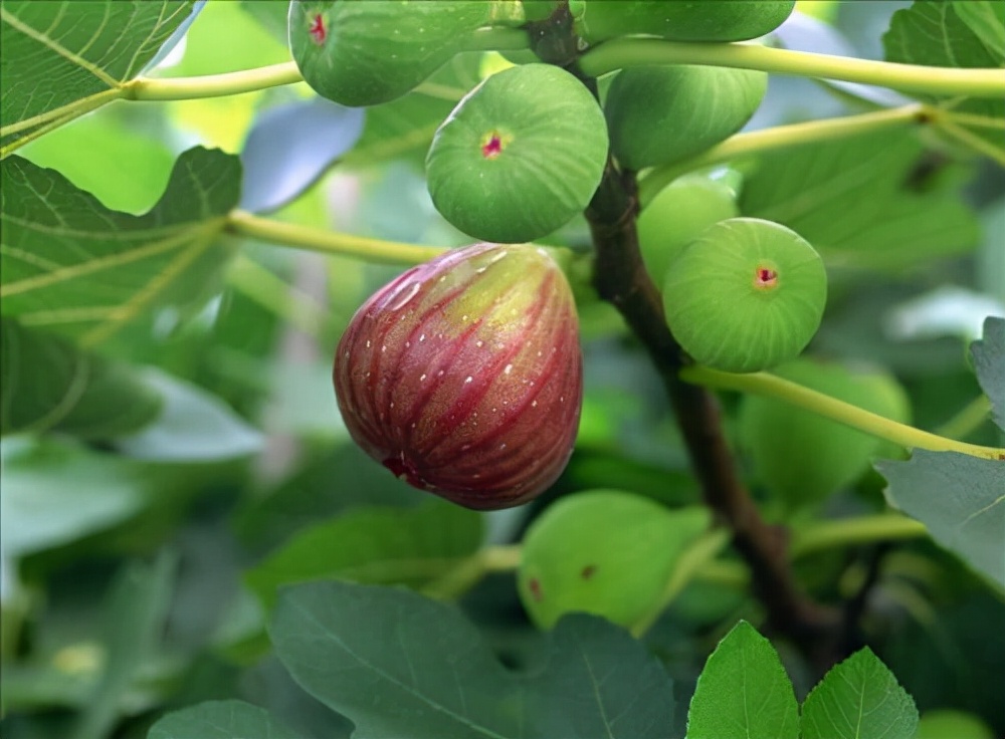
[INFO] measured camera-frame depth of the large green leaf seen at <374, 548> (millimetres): 422
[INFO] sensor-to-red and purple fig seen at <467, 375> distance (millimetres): 295
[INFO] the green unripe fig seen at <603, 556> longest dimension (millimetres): 45
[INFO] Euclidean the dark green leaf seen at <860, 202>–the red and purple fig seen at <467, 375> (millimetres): 174
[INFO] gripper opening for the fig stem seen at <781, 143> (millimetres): 4
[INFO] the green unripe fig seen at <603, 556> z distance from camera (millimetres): 360
